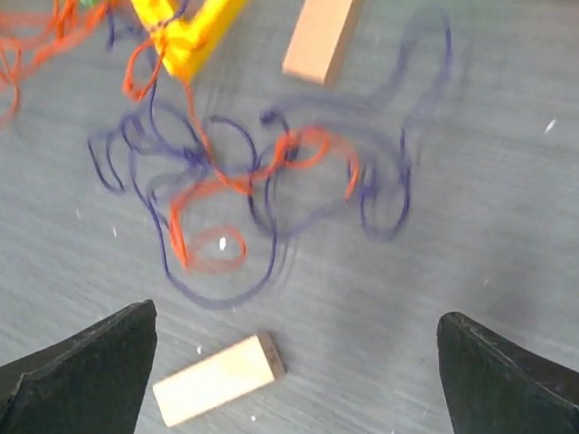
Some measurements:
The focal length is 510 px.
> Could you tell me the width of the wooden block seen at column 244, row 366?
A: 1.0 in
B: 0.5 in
A
